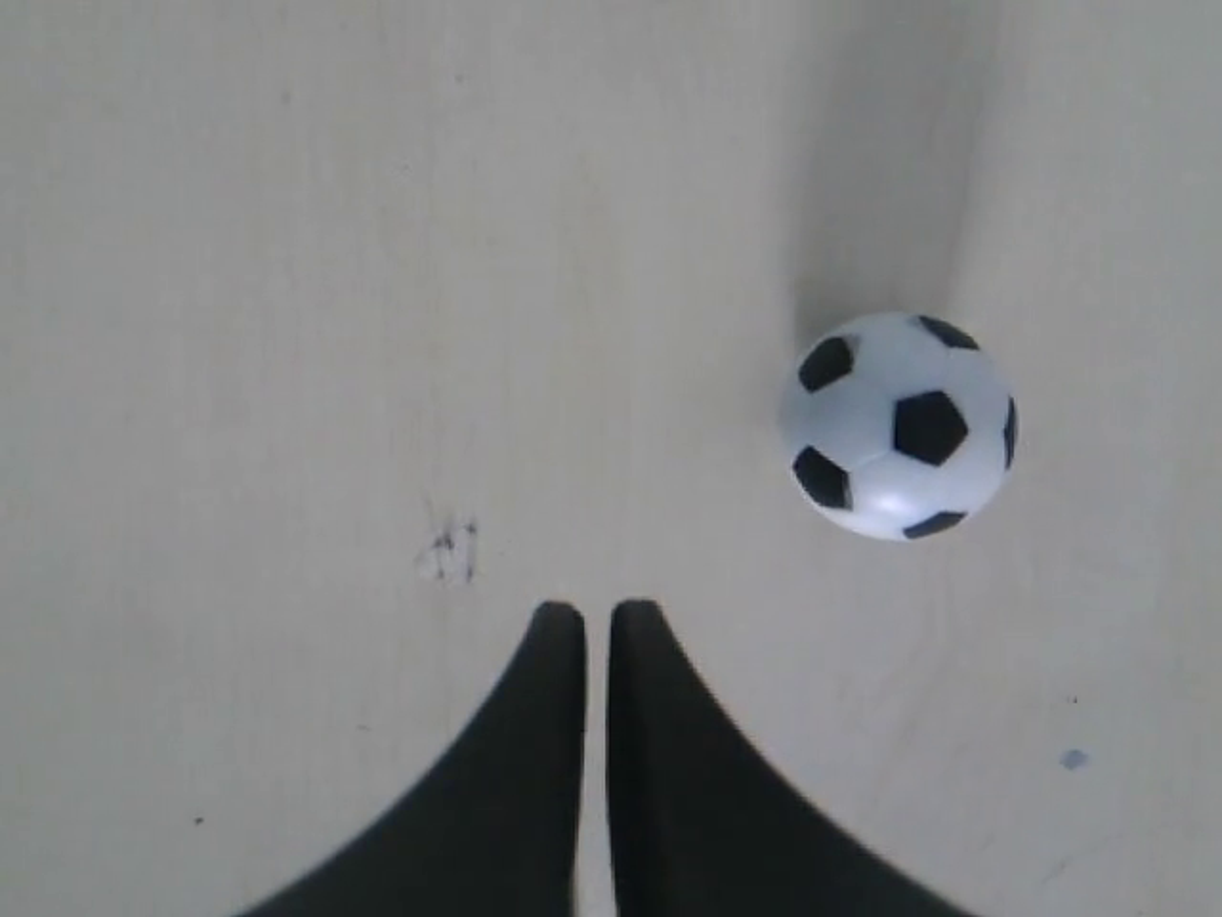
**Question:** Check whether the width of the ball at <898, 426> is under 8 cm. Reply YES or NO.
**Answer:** YES

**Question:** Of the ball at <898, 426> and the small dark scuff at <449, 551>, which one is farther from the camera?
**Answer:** the small dark scuff

